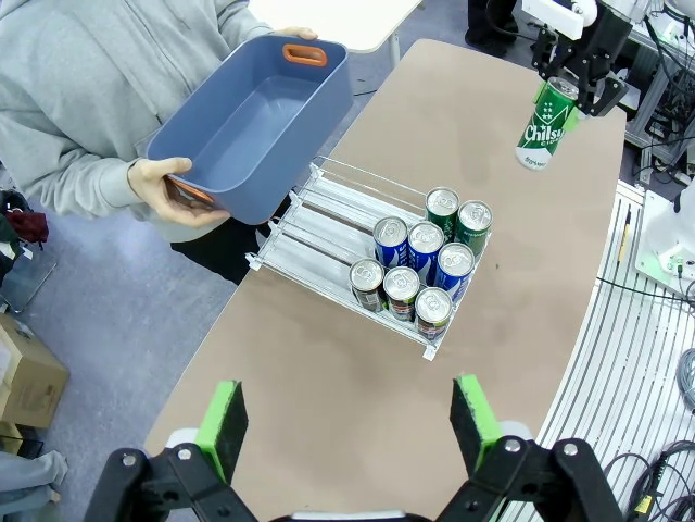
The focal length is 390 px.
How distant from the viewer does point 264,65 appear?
603 millimetres

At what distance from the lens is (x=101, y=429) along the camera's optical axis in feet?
4.93

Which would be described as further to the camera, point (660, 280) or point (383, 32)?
point (383, 32)

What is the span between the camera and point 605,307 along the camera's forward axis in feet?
2.37

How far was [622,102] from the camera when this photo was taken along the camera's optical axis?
1.50 metres

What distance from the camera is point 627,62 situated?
1575mm

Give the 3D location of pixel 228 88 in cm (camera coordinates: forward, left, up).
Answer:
(57.0, 19.5, 28.5)

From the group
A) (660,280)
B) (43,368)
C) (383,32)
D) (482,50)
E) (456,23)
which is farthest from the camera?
(456,23)

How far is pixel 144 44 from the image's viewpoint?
472 mm

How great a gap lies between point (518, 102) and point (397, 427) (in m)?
0.75

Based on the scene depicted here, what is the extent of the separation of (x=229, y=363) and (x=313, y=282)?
0.21 meters

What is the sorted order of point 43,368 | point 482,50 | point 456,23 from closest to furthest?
point 43,368
point 482,50
point 456,23

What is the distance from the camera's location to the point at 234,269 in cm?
97.4

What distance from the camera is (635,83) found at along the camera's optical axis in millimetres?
1534

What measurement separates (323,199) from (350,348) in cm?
29.9

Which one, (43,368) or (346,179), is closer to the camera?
(346,179)

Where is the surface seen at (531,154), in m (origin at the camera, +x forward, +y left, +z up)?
(0.484, -0.251, 0.150)

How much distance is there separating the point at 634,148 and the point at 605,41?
1887 mm

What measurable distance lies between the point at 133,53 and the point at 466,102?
697mm

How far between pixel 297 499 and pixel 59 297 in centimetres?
209.0

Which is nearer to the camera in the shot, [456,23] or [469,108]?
[469,108]

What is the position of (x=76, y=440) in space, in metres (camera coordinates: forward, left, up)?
(1.486, 1.374, -0.889)

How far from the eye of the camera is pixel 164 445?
0.62 m
